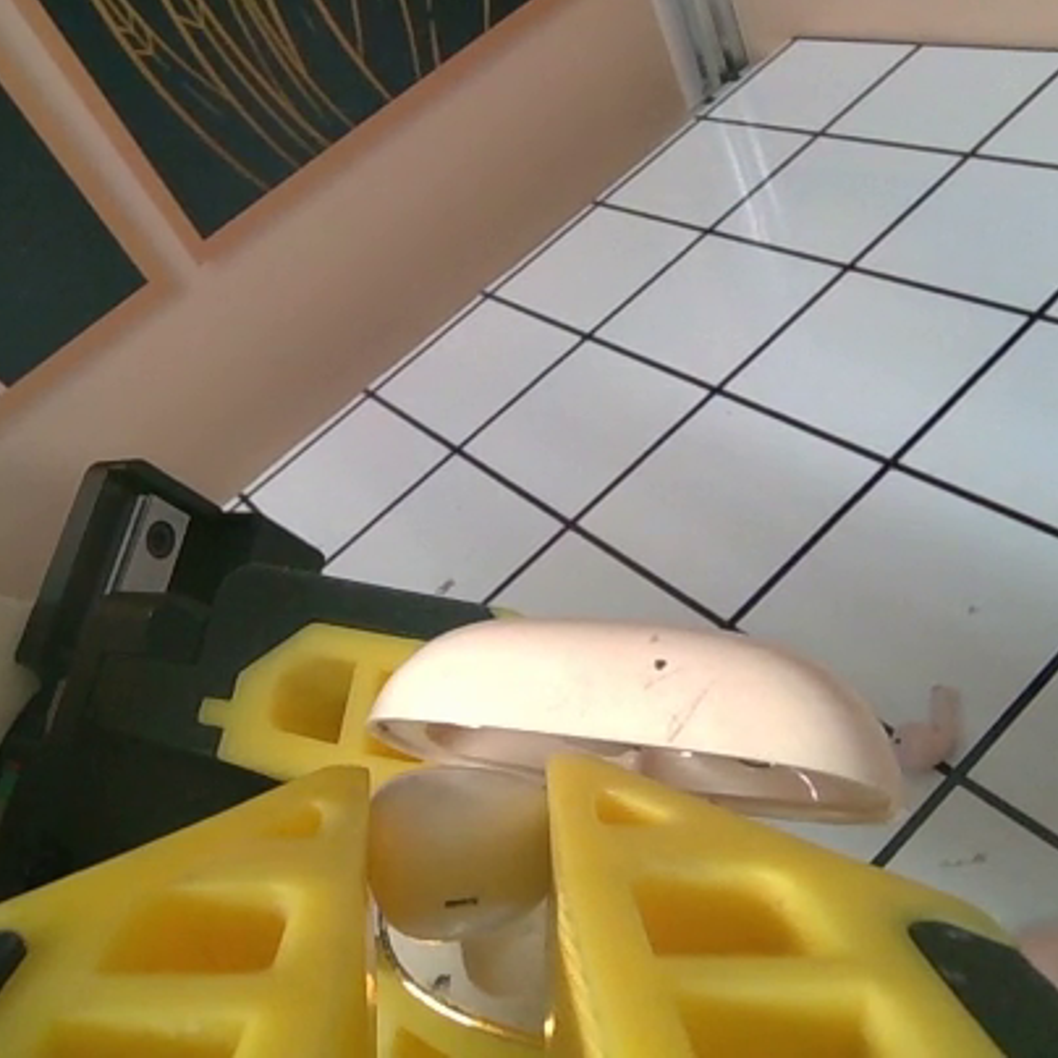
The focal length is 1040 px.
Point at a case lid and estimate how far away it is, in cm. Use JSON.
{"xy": [645, 705], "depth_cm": 9.2}
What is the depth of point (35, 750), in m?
0.14
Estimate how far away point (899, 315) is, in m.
0.49
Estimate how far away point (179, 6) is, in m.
0.59
